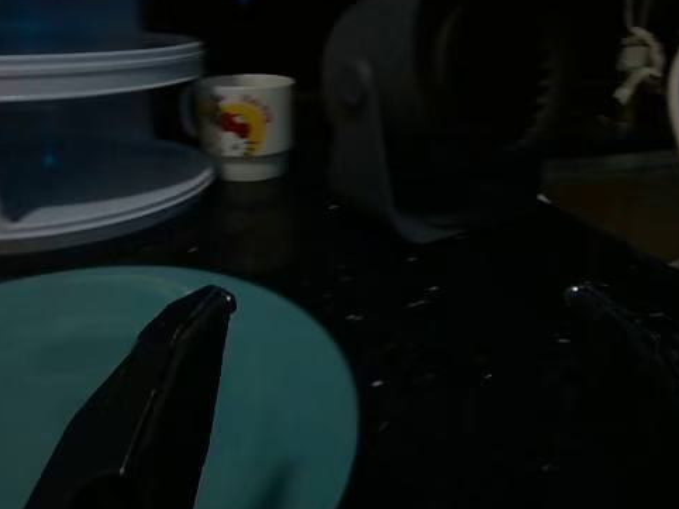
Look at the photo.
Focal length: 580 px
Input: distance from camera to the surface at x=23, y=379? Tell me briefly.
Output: 22.5 cm or so.
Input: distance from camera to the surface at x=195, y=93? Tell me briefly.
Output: The surface at x=195, y=93 sits about 46.8 cm away.
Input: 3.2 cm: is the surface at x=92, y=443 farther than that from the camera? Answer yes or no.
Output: Yes
